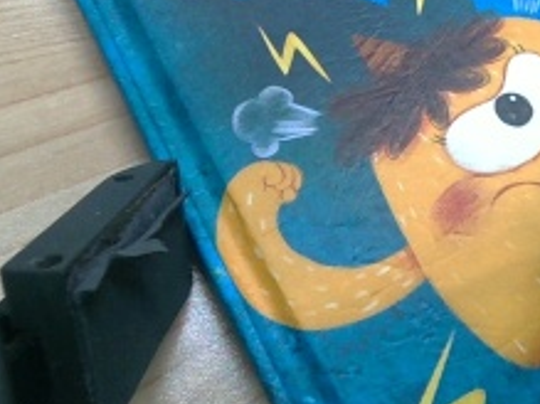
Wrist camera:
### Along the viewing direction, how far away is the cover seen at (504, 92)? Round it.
4 inches

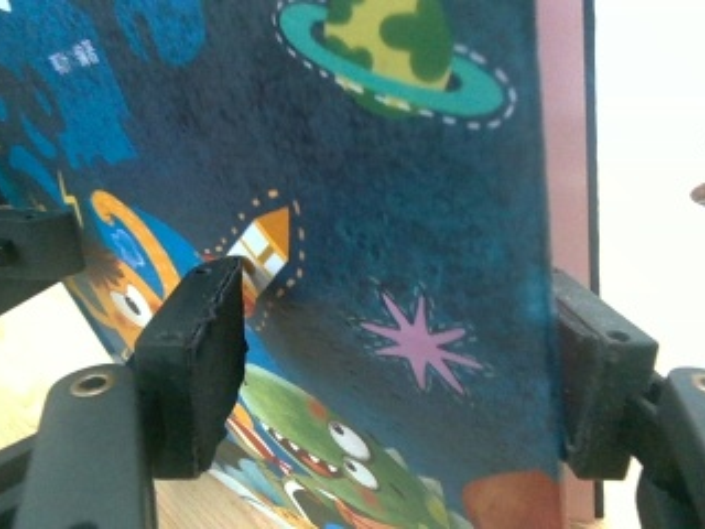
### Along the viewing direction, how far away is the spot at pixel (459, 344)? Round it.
4 inches

